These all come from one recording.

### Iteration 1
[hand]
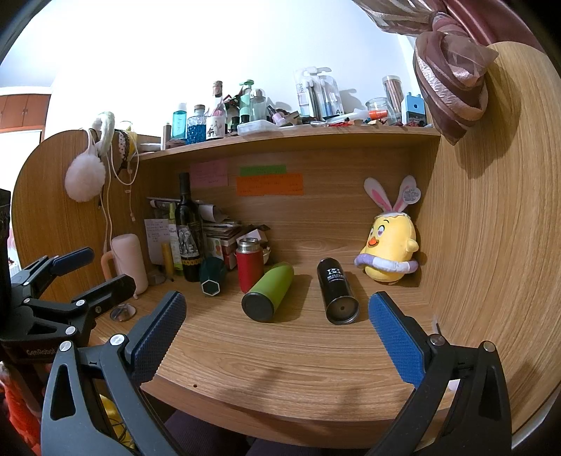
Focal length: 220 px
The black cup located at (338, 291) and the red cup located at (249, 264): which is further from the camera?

I'd go with the red cup.


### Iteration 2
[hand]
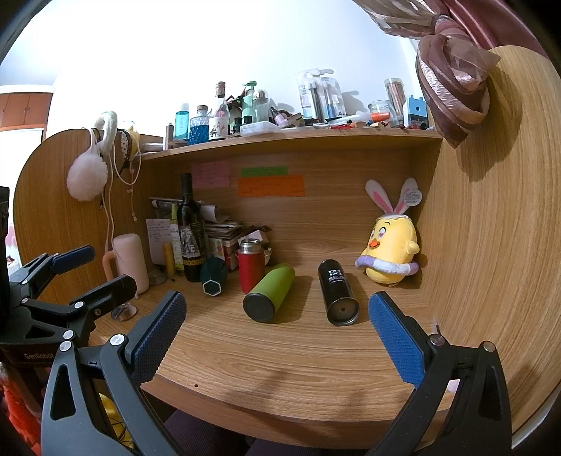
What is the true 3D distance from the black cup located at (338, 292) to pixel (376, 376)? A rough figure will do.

Estimated: 174 millimetres.

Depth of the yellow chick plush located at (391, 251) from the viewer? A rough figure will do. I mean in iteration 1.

The camera is 450 millimetres from the yellow chick plush located at (391, 251).

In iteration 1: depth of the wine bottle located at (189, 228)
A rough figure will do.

Roughly 532 millimetres.


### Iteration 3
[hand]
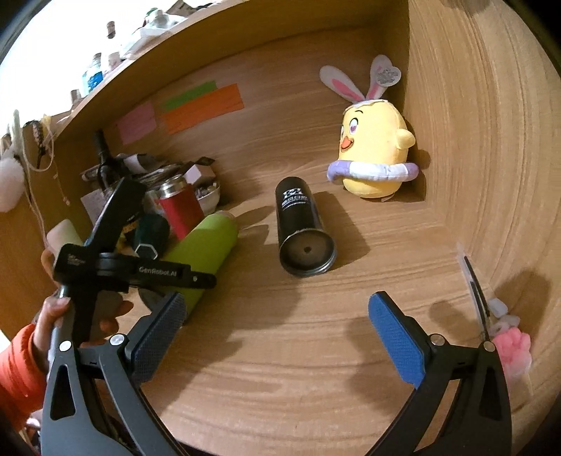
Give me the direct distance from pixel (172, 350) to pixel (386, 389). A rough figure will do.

My estimate is 212 millimetres.


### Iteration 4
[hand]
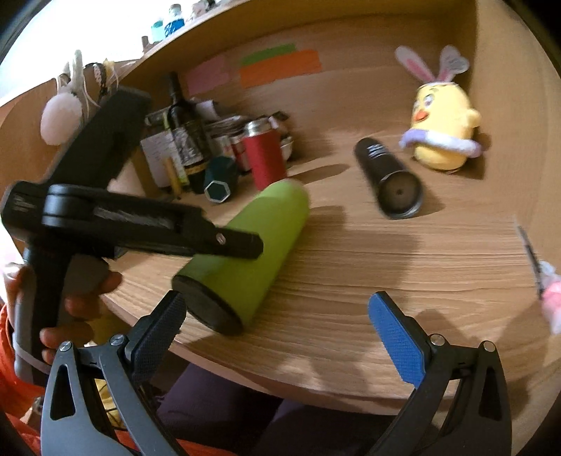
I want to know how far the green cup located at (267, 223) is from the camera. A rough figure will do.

Looks like 188 millimetres.

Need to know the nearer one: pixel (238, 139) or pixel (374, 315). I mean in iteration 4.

Pretty sure it's pixel (374, 315).

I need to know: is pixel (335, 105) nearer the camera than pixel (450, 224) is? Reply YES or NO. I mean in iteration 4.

NO


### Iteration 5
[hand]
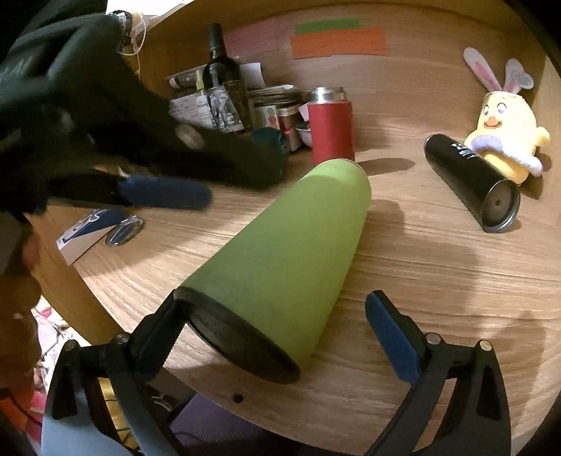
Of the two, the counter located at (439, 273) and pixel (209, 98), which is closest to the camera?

I'd say the counter located at (439, 273).


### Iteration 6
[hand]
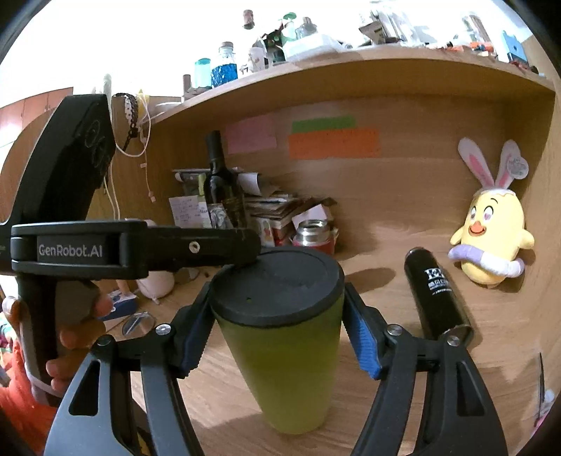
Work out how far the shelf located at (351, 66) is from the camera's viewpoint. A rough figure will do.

Roughly 202 millimetres from the viewpoint.

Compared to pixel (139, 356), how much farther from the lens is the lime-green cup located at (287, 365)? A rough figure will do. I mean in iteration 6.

Approximately 23 millimetres.

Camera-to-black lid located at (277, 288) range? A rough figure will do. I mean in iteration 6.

It's roughly 94 millimetres from the lens.

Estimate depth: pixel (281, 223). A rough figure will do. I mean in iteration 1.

Depth: 675 millimetres.

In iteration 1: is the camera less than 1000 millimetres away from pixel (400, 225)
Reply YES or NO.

YES

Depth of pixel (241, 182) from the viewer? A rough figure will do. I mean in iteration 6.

It's roughly 431 millimetres from the lens.

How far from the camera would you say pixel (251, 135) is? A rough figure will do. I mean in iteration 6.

521 millimetres.

